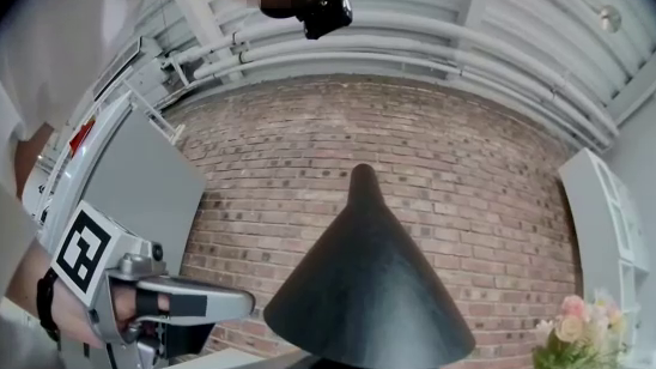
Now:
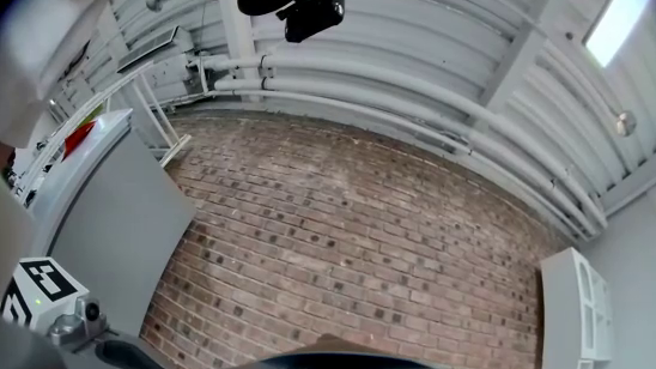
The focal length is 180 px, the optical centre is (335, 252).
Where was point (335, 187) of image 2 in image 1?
[335, 126]
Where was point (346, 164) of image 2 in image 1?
[340, 105]
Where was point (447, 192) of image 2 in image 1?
[447, 112]
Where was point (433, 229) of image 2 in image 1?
[442, 145]
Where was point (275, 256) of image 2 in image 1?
[292, 198]
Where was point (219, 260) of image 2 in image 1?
[238, 216]
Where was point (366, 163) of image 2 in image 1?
[360, 100]
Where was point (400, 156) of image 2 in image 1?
[392, 88]
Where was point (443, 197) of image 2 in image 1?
[444, 117]
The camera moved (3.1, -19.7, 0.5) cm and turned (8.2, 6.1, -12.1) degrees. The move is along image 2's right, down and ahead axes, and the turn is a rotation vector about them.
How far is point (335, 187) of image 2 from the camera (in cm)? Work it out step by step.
Match in image 1: (335, 126)
Lens distortion: too large to triangulate
Depth by eye ~ 96.1 cm
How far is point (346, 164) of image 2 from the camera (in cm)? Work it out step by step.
Match in image 1: (340, 105)
Lens distortion: too large to triangulate
Depth by eye ~ 104.1 cm
